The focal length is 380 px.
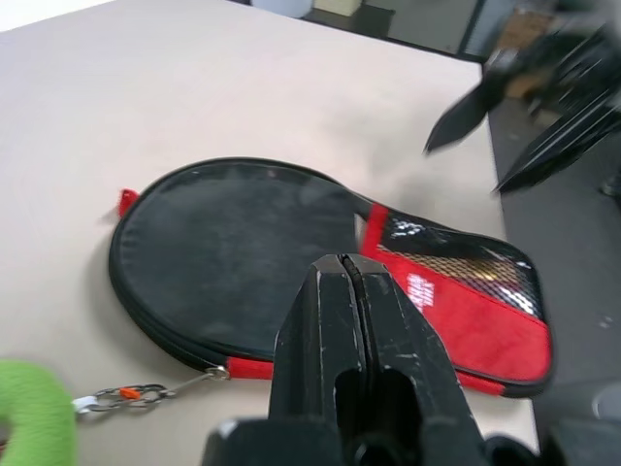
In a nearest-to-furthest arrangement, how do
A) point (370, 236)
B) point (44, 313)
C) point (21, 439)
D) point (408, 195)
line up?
point (21, 439) < point (44, 313) < point (370, 236) < point (408, 195)

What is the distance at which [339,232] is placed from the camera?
27.2 cm

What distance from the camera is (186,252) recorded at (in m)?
0.238

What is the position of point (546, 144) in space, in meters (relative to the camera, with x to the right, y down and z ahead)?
(0.133, -0.051, 0.212)

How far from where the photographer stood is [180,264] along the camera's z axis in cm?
23.1

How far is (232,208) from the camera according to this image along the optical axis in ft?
0.890

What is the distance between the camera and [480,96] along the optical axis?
10.39 inches

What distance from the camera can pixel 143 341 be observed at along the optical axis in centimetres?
20.2

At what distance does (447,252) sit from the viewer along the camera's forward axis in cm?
25.7

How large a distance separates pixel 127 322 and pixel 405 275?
0.160 meters

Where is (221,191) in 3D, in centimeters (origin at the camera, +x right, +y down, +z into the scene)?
(-6.4, -3.2, 28.1)

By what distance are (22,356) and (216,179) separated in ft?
0.532

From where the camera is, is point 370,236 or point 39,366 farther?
point 370,236

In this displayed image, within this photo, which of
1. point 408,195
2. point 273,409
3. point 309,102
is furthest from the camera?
point 309,102

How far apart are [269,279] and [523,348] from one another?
5.94 inches

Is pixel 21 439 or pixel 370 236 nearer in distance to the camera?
pixel 21 439

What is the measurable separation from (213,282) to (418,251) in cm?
13.3

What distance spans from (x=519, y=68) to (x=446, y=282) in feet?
0.469

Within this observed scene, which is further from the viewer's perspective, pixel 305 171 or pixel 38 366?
pixel 305 171

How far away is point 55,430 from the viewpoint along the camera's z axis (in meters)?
0.159

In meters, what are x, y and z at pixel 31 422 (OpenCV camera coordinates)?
(-0.115, 0.078, 0.157)

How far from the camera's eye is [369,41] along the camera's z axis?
0.658m

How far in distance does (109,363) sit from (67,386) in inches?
0.76
